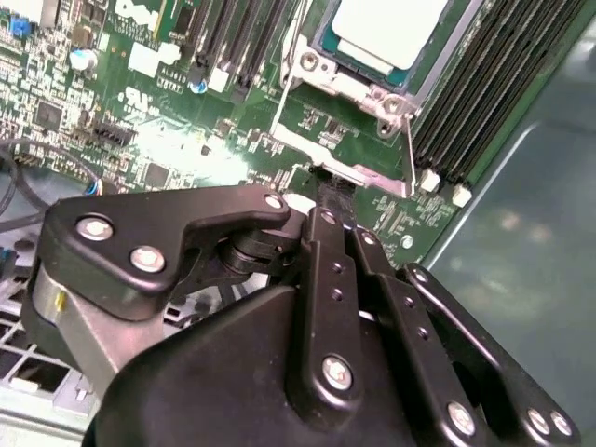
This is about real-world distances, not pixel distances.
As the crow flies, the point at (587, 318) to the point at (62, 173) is 0.245 meters.
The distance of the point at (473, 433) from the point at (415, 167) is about 0.149 meters.
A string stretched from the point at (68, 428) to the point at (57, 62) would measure 0.170 meters.
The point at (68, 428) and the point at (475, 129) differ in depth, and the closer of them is the point at (68, 428).
